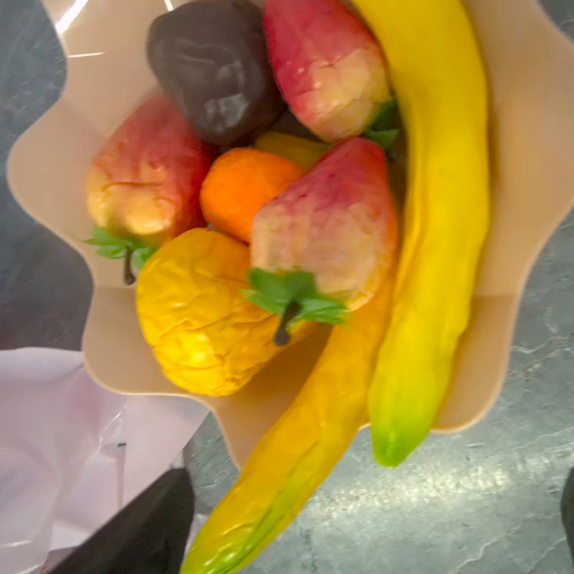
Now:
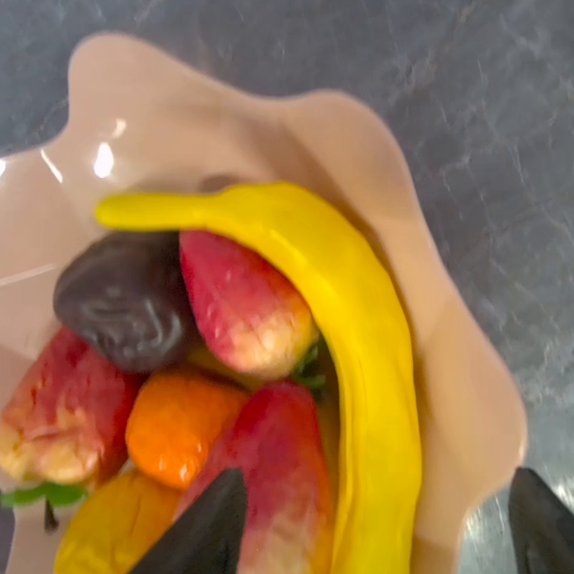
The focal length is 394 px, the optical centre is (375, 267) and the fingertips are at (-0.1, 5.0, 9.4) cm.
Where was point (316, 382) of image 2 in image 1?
[388, 136]
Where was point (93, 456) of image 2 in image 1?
[171, 210]
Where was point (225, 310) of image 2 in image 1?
[307, 48]
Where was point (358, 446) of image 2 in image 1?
[428, 178]
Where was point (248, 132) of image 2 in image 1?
out of view
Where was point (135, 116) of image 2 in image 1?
out of view
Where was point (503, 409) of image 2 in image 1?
out of view
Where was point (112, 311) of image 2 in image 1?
[200, 52]
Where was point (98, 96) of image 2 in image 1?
out of view
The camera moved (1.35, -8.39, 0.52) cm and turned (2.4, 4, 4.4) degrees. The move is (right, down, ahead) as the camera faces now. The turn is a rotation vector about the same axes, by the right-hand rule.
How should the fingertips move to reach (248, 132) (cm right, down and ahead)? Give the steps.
In image 1: out of view, so can't triangulate
Depth ≈ 14.8 cm
Right of the camera ≈ -4.8 cm
Down from the camera ≈ -4.8 cm
Offset = (right, down, depth) - fingertips = (-4.8, -4.8, 14.8) - (-0.1, 5.0, 9.4) = (-4.7, -9.8, 5.4) cm
Between the fingers? no
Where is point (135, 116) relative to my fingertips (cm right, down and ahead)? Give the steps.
In image 1: out of view, so can't triangulate
Depth ≈ 15.2 cm
Right of the camera ≈ -9.3 cm
Down from the camera ≈ -5.5 cm
Offset = (right, down, depth) - fingertips = (-9.3, -5.5, 15.2) - (-0.1, 5.0, 9.4) = (-9.2, -10.5, 5.8) cm
Between the fingers? no
